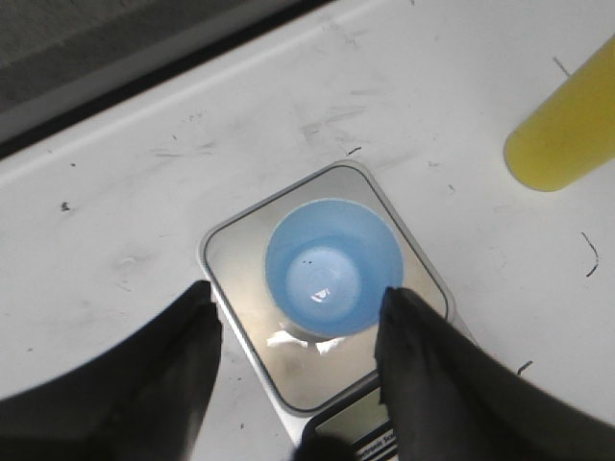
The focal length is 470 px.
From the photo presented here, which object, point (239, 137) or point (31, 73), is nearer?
point (31, 73)

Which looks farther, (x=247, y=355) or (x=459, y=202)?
(x=459, y=202)

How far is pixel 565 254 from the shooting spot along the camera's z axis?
385 millimetres

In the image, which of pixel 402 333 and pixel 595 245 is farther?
pixel 595 245

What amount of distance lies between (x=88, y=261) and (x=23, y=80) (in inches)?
5.38

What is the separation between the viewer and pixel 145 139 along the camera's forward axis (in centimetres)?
39.5

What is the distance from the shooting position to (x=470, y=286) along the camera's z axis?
0.372 meters

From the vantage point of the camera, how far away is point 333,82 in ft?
1.380

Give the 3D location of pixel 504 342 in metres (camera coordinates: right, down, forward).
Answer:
(0.149, 0.101, 0.361)

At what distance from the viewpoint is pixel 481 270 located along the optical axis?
0.377 m

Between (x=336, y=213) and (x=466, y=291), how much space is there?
16.3 centimetres

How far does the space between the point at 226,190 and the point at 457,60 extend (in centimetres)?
24.3

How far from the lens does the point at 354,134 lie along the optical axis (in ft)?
1.335

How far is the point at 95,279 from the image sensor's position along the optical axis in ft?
1.182

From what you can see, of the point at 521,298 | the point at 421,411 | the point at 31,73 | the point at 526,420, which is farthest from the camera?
the point at 521,298

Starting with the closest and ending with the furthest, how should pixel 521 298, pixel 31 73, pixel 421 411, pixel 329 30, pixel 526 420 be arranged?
pixel 526 420 < pixel 421 411 < pixel 31 73 < pixel 521 298 < pixel 329 30

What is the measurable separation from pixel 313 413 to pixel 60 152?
284 millimetres

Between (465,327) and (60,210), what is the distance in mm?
328

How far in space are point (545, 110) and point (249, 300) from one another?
257 mm

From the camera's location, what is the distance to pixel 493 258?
0.380 meters

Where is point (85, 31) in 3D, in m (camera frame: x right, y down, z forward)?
(-0.146, -0.117, 0.311)

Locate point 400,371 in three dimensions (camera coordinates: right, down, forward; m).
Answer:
(0.020, 0.036, 0.105)

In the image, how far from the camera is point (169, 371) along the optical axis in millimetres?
83
